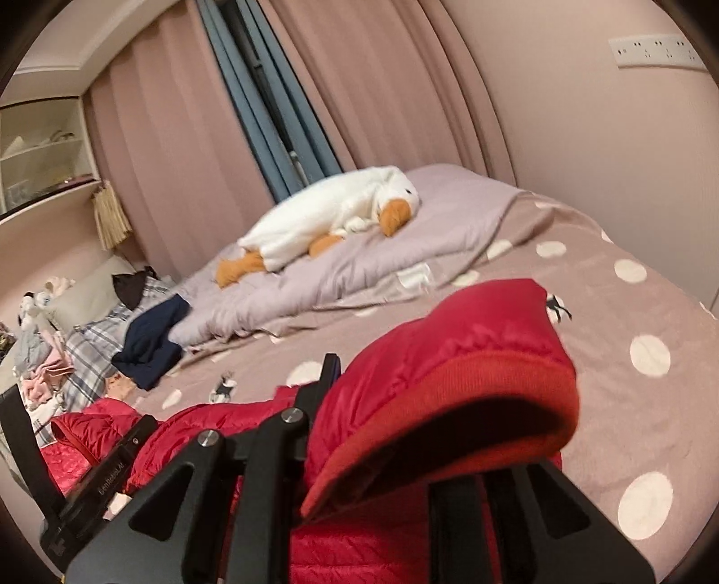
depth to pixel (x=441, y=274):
19.9 inches
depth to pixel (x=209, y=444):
2.5 inches
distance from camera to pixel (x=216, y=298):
32.5 inches
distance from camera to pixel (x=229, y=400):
17.4 inches
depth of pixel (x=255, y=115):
42.0 inches
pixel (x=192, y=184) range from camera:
48.4 inches
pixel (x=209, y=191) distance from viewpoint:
49.5 inches
